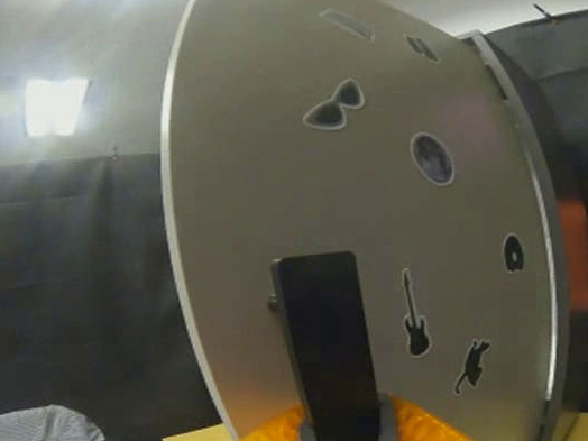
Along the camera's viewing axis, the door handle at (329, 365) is 4 inches out.
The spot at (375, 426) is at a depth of 4 inches.
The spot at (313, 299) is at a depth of 4 inches.
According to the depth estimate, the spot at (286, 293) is 4 inches from the camera.
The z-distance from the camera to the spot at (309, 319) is 4 inches.
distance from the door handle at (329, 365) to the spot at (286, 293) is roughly 1 inch
